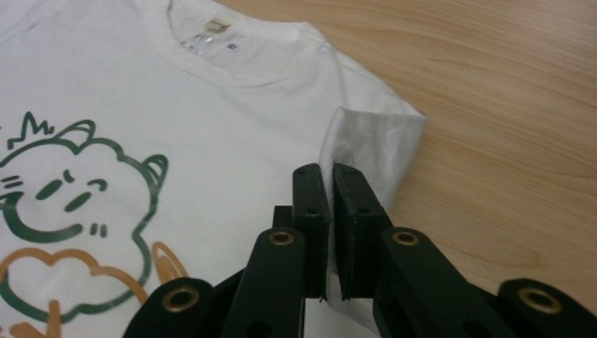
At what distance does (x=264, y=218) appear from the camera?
0.146 meters

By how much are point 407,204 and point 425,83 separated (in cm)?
8.5

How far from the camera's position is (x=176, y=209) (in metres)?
0.156

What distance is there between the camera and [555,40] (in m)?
0.211

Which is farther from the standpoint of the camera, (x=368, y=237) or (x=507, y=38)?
(x=507, y=38)

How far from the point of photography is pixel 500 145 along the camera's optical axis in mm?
173

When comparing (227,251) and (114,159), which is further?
(114,159)

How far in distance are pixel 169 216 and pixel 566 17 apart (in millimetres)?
300

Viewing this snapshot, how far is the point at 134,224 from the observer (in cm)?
15.2

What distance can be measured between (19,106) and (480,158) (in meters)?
0.275

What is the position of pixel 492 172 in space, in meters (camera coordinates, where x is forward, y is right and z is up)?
(0.165, 0.106, -0.002)

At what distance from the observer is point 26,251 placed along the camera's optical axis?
14.7 cm

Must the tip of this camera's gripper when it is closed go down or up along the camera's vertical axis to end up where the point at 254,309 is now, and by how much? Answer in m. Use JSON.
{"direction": "down", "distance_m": 0.017}

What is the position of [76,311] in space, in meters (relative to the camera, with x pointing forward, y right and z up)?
(0.135, -0.098, -0.064)

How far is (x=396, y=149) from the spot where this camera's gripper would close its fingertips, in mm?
69

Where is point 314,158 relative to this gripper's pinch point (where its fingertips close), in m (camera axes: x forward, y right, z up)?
(0.054, 0.000, 0.012)

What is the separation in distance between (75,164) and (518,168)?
0.802ft

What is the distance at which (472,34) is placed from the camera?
0.703ft

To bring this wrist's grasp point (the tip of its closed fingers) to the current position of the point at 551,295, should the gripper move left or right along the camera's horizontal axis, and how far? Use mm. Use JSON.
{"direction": "right", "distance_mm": 38}

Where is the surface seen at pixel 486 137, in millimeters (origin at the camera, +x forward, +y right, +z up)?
(176, 109, 18)

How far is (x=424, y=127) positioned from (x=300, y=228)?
12.7 centimetres

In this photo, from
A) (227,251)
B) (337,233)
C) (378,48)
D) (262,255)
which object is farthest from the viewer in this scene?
(378,48)

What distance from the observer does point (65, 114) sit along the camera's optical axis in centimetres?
18.4

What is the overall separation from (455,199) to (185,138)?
151mm

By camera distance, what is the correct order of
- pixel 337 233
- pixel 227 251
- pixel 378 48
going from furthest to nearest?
pixel 378 48 → pixel 227 251 → pixel 337 233

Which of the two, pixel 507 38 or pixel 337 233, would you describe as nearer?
pixel 337 233

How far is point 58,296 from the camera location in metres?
0.138
